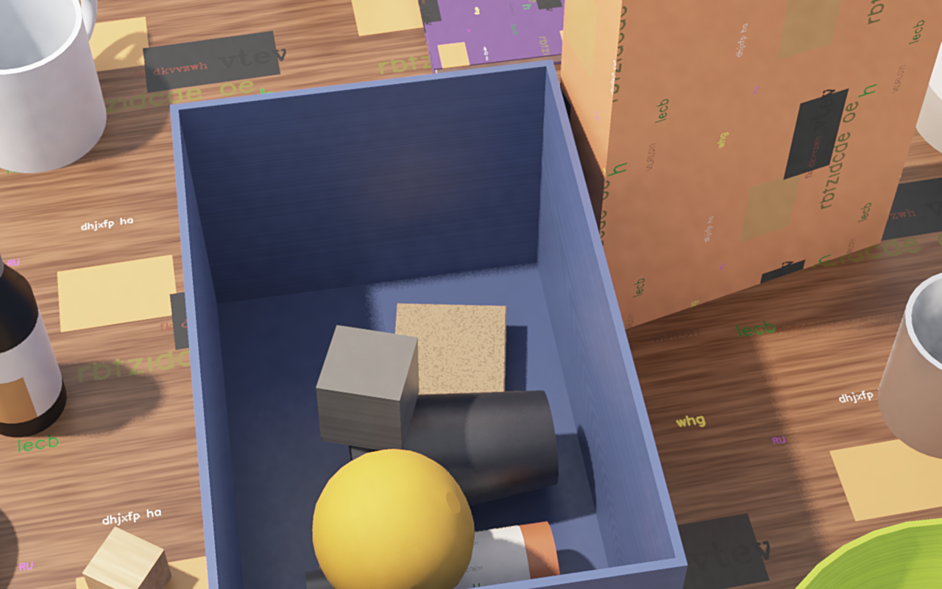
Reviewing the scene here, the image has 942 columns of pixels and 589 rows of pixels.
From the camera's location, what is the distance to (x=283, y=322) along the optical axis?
100.5 centimetres

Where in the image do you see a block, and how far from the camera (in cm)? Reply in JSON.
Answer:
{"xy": [368, 389], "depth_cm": 83.9}

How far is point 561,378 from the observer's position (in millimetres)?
982

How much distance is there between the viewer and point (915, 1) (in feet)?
2.86

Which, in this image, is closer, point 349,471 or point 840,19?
point 349,471

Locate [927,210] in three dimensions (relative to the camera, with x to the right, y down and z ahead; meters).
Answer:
(0.282, -0.052, 1.060)

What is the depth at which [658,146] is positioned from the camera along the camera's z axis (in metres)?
0.88

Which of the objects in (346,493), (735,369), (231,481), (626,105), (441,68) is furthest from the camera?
(441,68)

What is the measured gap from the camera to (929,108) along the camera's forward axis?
107.7cm

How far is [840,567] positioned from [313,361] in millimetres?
325

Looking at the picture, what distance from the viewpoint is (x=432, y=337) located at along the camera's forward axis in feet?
3.19

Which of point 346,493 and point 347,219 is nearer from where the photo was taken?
point 346,493

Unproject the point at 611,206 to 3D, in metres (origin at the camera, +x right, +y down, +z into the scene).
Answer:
(0.074, -0.046, 0.904)

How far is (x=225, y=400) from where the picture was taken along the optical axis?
3.174ft

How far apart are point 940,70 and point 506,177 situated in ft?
0.95

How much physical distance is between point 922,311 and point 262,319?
14.82 inches

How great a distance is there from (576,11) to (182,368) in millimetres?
318

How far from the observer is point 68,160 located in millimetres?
1080
